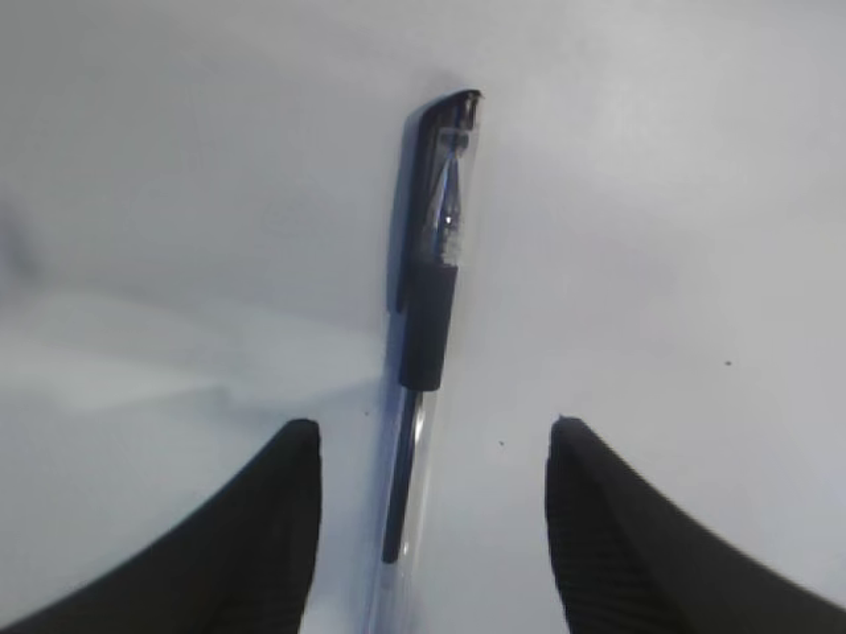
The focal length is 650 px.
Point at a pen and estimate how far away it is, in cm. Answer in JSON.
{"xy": [447, 131], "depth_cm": 14.0}
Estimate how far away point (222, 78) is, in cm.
13.8
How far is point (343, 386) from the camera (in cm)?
15.7
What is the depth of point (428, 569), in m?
0.172
